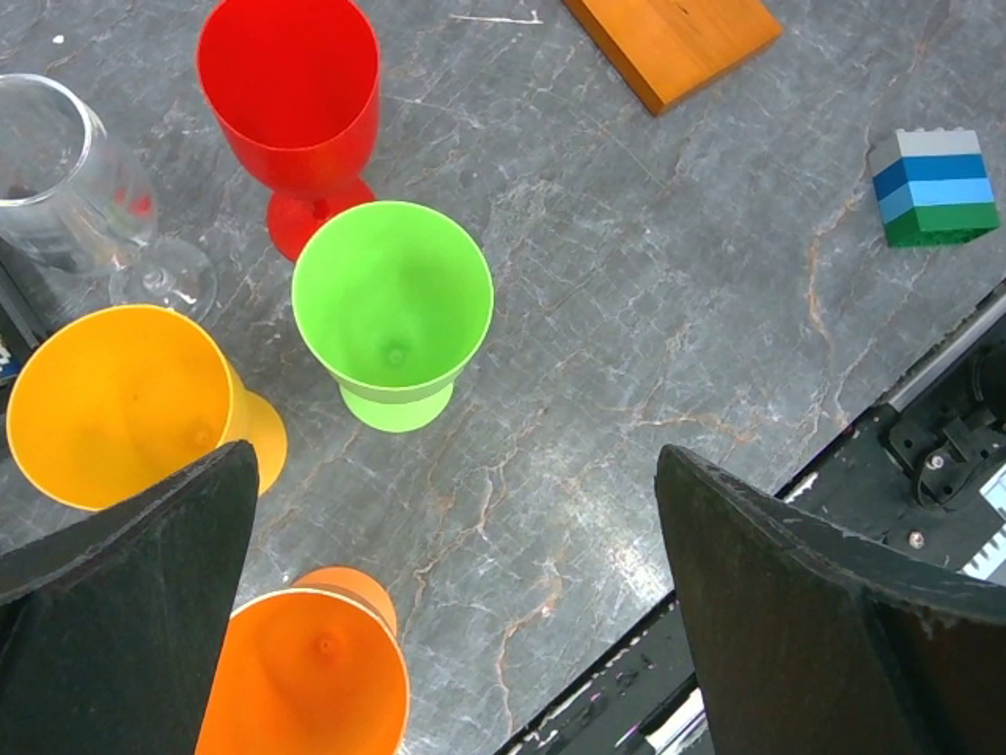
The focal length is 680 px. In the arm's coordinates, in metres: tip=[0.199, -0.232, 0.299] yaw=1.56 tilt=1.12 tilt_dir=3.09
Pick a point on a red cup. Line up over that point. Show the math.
Red cup: at (288, 51)
Where the gripper would land: (423, 517)
Gap right in the image: about -0.074 m
Gap up in the image: about 0.223 m
Image right, in the arm's axes = (cos(yaw), sin(yaw)) = (cos(1.56), sin(1.56)) = (0.011, 1.000)
Image up, in the arm's axes = (-sin(yaw), cos(yaw)) = (-1.000, 0.011)
Move = gap right * image right + gap up * image up = -0.074 * (0.011, 1.000) + 0.223 * (-1.000, 0.011) = (-0.224, -0.072) m
New position = tip + move = (0.199, -0.232) + (-0.224, -0.072) = (-0.025, -0.304) m
Distance to move = sqrt((-0.224)^2 + (-0.072)^2) = 0.235 m
Lined up before the move (within 0.02 m)? 0.235 >= 0.02, so no
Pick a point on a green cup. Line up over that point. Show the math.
Green cup: at (390, 283)
Where the gripper would land: (423, 517)
Gap right in the image: about -0.021 m
Gap up in the image: about 0.115 m
Image right, in the arm's axes = (cos(yaw), sin(yaw)) = (cos(1.56), sin(1.56)) = (0.011, 1.000)
Image up, in the arm's axes = (-sin(yaw), cos(yaw)) = (-1.000, 0.011)
Move = gap right * image right + gap up * image up = -0.021 * (0.011, 1.000) + 0.115 * (-1.000, 0.011) = (-0.115, -0.020) m
New position = tip + move = (0.199, -0.232) + (-0.115, -0.020) = (0.084, -0.252) m
Distance to move = sqrt((-0.115)^2 + (-0.020)^2) = 0.117 m
Lined up before the move (within 0.02 m)? 0.117 >= 0.02, so no
